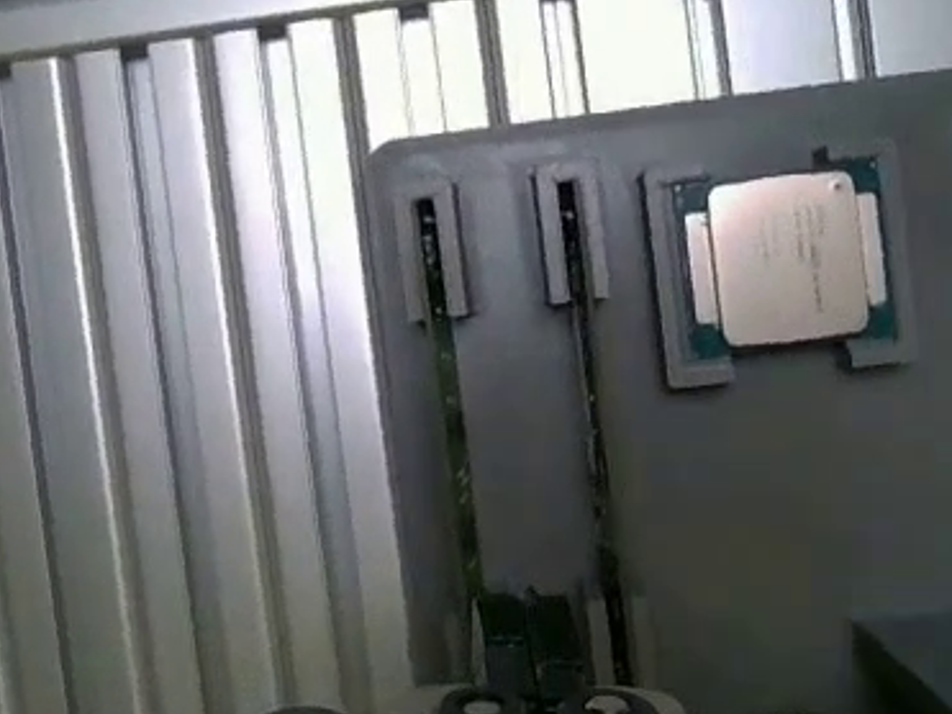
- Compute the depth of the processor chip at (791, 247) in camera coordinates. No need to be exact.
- 10in.
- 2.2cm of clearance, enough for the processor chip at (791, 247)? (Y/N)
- N.
